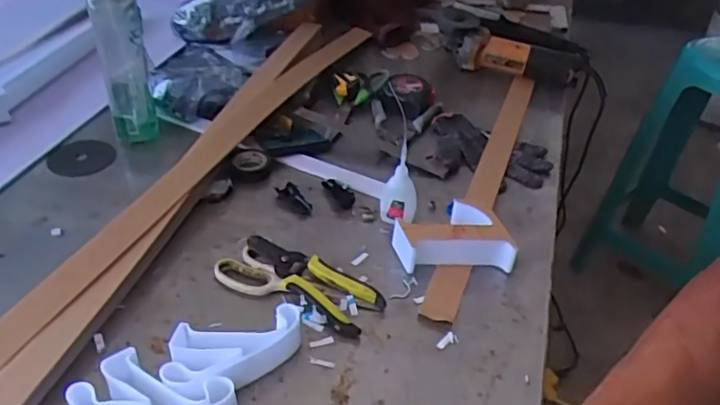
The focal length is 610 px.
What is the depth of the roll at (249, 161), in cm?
86.0
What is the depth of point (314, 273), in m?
0.670
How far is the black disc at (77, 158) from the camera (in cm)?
86.0
